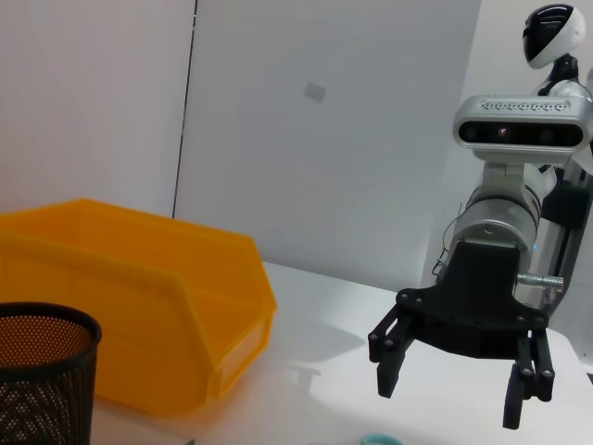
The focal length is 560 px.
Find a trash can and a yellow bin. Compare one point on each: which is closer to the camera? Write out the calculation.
Trash can: at (48, 340), depth: about 35.1 cm
Yellow bin: at (176, 291), depth: about 38.9 cm
Compare the depths: 35.1 < 38.9
Answer: trash can
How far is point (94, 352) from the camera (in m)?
0.31
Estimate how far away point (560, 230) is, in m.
1.98
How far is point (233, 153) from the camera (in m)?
0.86
